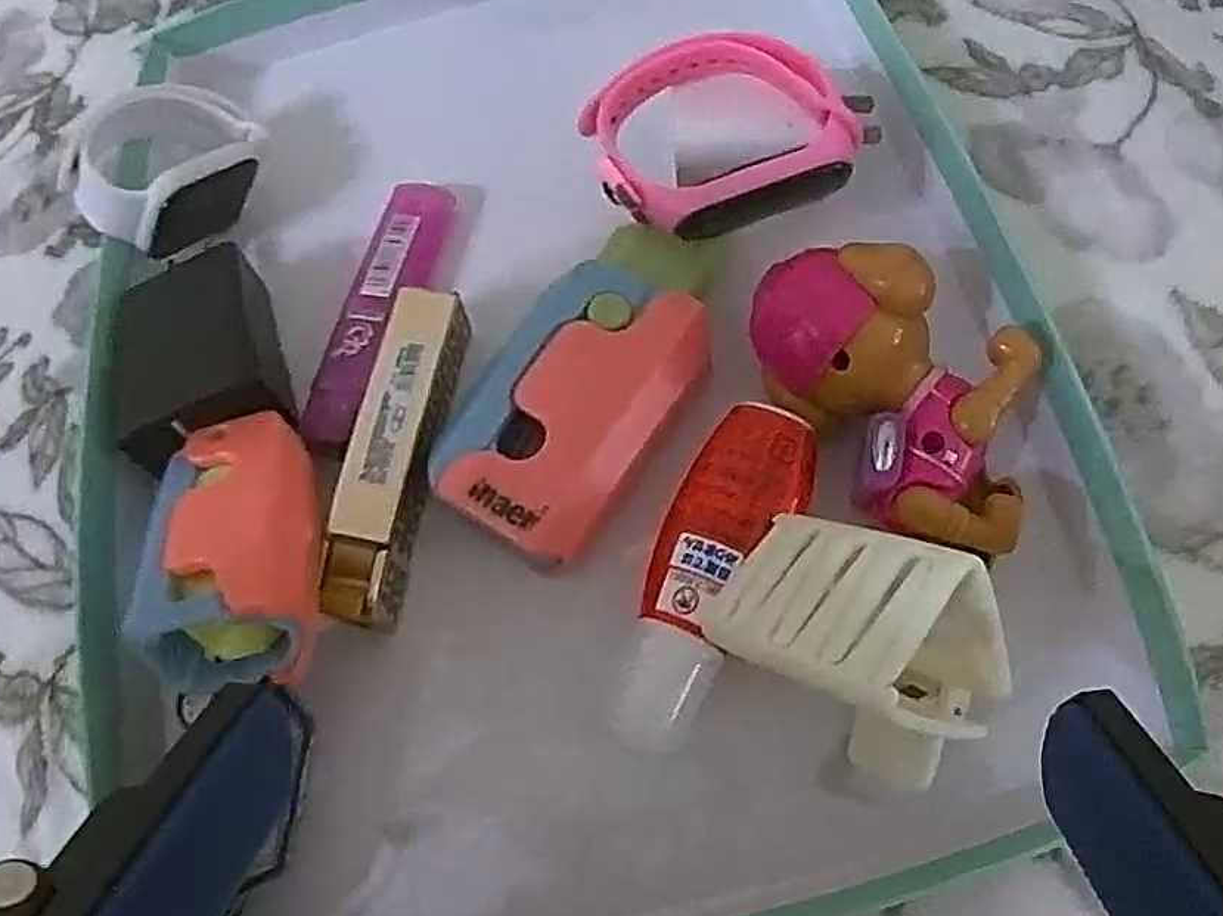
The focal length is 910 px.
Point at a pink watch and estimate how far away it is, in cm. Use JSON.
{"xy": [787, 182], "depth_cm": 20.5}
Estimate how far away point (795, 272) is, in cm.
19.3
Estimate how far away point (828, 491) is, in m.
0.20
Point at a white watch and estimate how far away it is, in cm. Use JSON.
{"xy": [188, 121], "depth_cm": 24.3}
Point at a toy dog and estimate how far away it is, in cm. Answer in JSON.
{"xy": [835, 322], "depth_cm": 18.7}
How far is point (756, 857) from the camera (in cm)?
17.6
